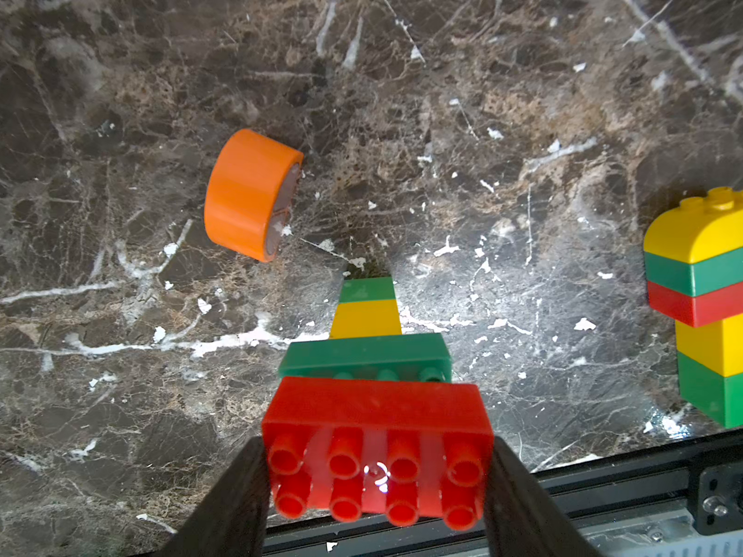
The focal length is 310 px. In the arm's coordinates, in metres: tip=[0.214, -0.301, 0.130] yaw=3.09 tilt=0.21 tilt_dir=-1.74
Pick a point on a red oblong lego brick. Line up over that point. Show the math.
Red oblong lego brick: at (376, 419)
Spot straight below the gripper: (373, 455)
Offset right in the picture ≈ 0.001 m
Offset up in the picture ≈ 0.016 m
Picture right, in the arm's axes = (cos(yaw), sin(yaw)) = (cos(3.09), sin(3.09)) = (-0.999, 0.052)
Picture up, in the arm's axes = (-sin(yaw), cos(yaw)) = (-0.052, -0.999)
Move = offset right × picture right + offset up × picture up = 0.001 × (-0.999, 0.052) + 0.016 × (-0.052, -0.999) = (-0.002, -0.016) m
New position = tip + move = (0.214, -0.301) + (-0.002, -0.016) = (0.212, -0.317) m
Distance to move = √((-0.002)² + (-0.016)²) = 0.016 m
Lined up to begin with (within 0.02 m)? 0.016 < 0.02, so yes
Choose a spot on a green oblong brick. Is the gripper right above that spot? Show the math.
Green oblong brick: at (366, 354)
Spot straight below the gripper: (373, 455)
Offset right in the picture ≈ -0.002 m
Offset up in the picture ≈ 0.019 m
Picture right, in the arm's axes = (cos(yaw), sin(yaw)) = (cos(3.09), sin(3.09)) = (-0.999, 0.052)
Picture up, in the arm's axes = (-sin(yaw), cos(yaw)) = (-0.052, -0.999)
Move = offset right × picture right + offset up × picture up = -0.002 × (-0.999, 0.052) + 0.019 × (-0.052, -0.999) = (0.001, -0.019) m
New position = tip + move = (0.214, -0.301) + (0.001, -0.019) = (0.215, -0.320) m
Distance to move = √(0.001² + (-0.019)²) = 0.019 m
Lined up (within 0.02 m)? 0.019 < 0.02, so yes
